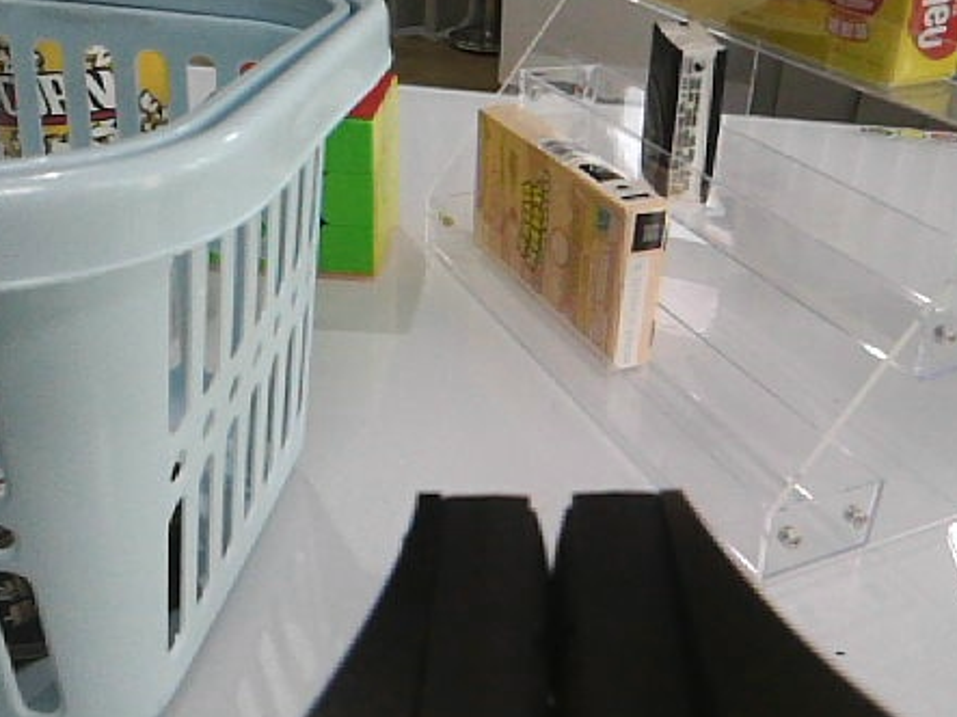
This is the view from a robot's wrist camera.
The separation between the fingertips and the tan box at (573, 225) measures 38.9 cm.
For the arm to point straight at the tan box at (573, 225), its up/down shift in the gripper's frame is 7.8 cm down.
